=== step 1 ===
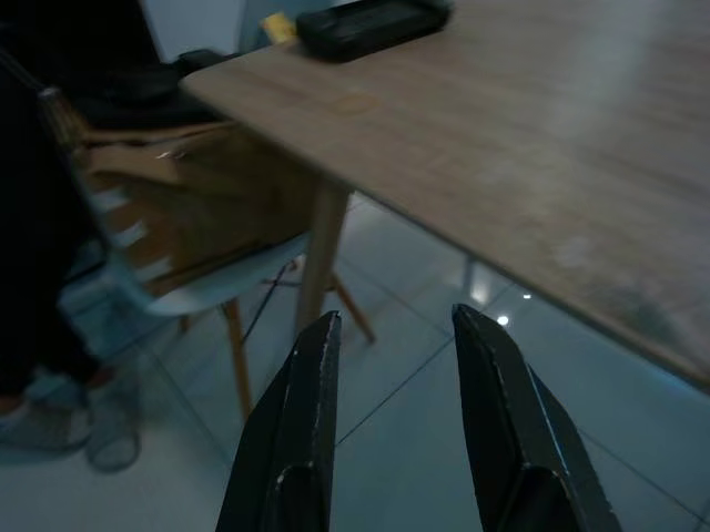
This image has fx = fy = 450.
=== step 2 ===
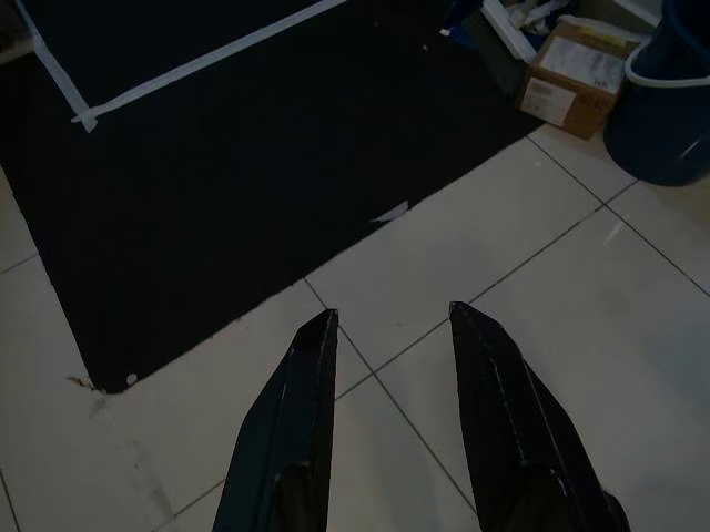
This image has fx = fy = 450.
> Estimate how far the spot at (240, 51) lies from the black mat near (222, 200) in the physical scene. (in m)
0.409 m
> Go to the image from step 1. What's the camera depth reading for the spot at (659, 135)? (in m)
0.409 m
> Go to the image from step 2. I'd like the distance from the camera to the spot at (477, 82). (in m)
0.975 m
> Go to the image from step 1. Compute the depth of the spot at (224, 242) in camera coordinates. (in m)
0.793 m
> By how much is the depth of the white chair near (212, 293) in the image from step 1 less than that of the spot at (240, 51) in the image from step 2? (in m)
0.244 m
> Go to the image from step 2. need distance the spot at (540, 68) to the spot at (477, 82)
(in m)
0.145 m
